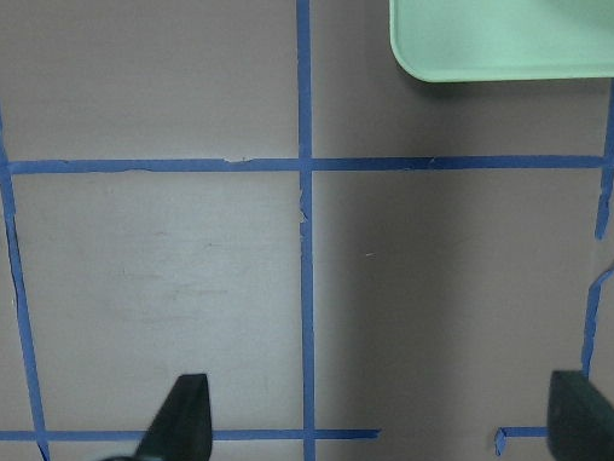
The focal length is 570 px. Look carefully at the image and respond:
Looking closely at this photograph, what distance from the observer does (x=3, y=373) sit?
0.500 m

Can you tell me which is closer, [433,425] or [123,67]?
[123,67]

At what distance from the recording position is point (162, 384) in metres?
0.495

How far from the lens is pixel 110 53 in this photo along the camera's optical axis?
440 mm

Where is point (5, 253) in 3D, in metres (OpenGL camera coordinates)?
(-0.247, -0.019, -0.477)

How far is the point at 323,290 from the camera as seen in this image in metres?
0.470

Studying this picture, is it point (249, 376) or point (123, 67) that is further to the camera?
point (249, 376)

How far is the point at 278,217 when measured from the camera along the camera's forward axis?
459mm

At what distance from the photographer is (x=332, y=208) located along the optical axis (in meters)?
0.456

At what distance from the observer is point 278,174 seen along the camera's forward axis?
45.2cm

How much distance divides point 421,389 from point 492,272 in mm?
119

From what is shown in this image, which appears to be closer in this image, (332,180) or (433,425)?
(332,180)

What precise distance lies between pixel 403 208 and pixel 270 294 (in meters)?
0.131

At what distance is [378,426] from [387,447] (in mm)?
22

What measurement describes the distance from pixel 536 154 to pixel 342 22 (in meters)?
0.180

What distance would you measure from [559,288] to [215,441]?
1.071ft

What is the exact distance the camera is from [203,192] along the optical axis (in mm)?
458

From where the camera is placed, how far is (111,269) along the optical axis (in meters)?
0.475

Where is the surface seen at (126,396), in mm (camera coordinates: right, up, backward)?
(-158, -145, -500)

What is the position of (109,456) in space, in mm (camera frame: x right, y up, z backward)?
(-178, -204, -513)

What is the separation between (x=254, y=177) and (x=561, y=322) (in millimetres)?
283
